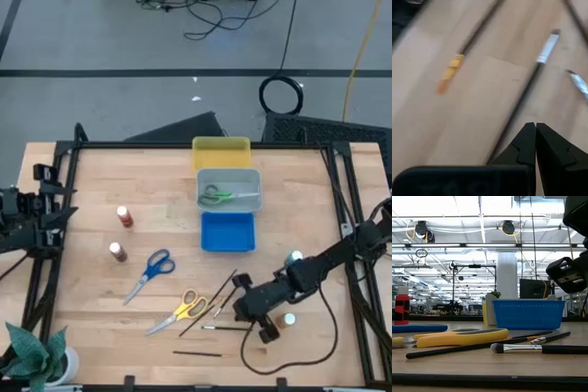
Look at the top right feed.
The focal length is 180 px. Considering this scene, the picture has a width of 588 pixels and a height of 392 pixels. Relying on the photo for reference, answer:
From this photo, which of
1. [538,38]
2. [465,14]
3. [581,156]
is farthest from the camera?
[465,14]

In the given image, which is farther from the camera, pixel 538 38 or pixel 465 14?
pixel 465 14

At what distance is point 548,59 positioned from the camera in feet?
0.473

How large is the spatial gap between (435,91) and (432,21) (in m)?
0.078

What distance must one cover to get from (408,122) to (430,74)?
0.044 metres

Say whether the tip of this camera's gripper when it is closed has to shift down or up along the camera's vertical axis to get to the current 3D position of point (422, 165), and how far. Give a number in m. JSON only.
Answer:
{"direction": "down", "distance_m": 0.032}

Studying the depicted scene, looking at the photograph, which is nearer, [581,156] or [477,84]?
[581,156]

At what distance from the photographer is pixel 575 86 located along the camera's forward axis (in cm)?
13.1

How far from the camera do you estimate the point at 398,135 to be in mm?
152

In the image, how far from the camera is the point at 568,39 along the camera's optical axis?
0.146 meters

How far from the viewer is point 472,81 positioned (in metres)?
0.153

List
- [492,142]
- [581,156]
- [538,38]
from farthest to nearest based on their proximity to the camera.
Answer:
[538,38]
[492,142]
[581,156]

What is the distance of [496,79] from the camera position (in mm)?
149

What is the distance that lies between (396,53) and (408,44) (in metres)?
0.013

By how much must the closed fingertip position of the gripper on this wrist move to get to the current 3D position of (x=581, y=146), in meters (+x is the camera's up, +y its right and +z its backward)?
(-0.016, 0.038, -0.010)

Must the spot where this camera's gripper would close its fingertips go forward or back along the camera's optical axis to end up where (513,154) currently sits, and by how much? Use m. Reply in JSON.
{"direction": "back", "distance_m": 0.041}

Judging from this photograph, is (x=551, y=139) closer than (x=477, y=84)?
Yes

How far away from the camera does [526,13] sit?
165 millimetres

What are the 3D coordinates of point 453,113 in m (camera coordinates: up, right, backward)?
(-0.013, -0.029, -0.148)

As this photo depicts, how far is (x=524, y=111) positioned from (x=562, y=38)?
7.5cm

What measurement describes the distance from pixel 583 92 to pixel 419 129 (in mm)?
133

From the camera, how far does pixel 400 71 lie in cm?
17.4

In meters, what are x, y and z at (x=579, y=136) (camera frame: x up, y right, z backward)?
(-0.028, 0.064, -0.119)

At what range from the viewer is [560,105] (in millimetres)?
129

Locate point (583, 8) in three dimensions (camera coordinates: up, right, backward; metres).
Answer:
(0.084, 0.088, -0.153)

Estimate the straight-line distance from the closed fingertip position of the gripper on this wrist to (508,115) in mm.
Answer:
33
